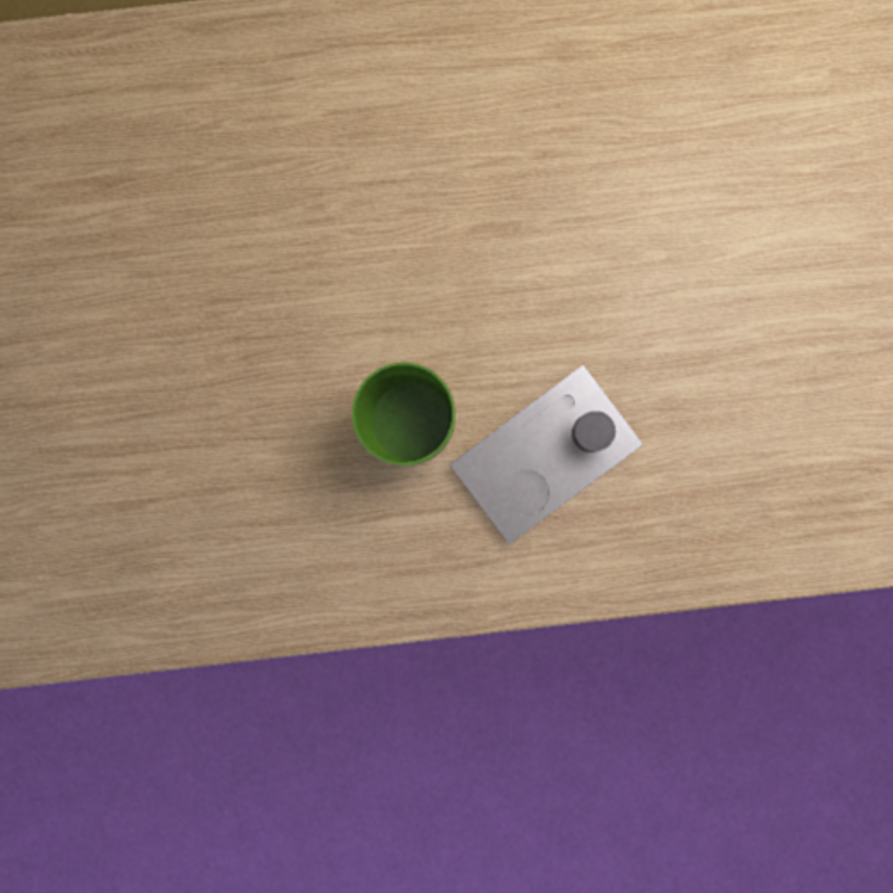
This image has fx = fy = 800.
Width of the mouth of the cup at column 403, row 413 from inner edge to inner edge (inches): 3.2
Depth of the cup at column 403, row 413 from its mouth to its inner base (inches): 3.0
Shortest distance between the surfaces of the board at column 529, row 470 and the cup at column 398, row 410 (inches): 0.6
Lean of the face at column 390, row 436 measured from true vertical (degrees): 89
